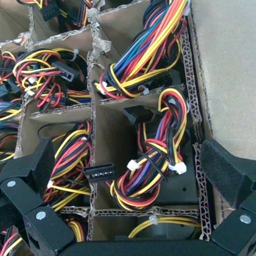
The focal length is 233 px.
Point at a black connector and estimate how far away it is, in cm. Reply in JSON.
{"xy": [100, 173], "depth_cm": 16.6}
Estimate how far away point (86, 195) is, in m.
0.198
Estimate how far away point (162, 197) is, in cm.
26.3
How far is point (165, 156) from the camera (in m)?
0.115
